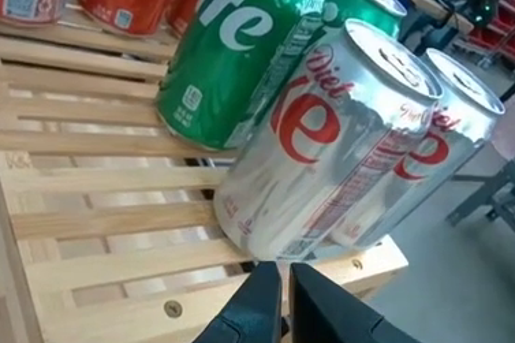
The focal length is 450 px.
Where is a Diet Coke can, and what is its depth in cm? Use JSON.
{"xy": [346, 119], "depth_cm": 18.2}
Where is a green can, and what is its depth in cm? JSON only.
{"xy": [256, 22], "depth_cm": 22.6}
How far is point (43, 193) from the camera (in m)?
0.208
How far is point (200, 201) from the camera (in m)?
0.256
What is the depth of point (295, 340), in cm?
9.5
